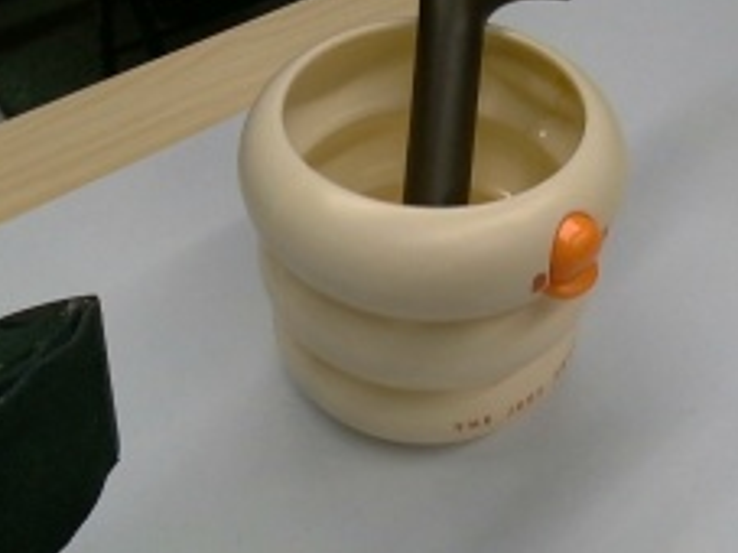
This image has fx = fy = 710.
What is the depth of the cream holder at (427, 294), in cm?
17.1
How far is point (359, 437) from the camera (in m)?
0.23
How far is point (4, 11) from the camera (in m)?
1.62
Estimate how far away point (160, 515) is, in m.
0.21
